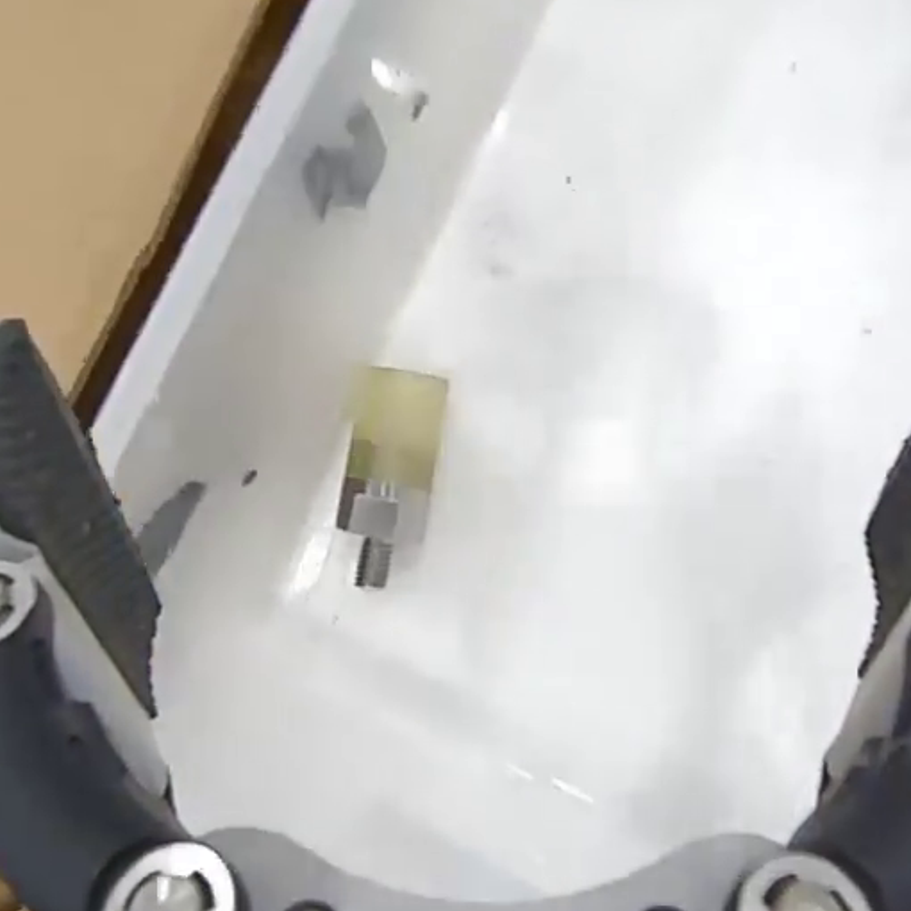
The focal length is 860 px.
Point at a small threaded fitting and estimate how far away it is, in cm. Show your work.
Position in the image: (384, 470)
Endpoints: (374, 586), (403, 370)
Apparent size = √((403 − 374)² + (586 − 370)²) = 218 px
Actual size ≈ 5.8 cm
Depth = focal length × actual size / apparent size = 860 × 5.8 / 218 = 22.9 cm
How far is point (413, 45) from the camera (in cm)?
21.2
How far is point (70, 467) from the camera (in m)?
0.108
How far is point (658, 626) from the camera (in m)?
0.226
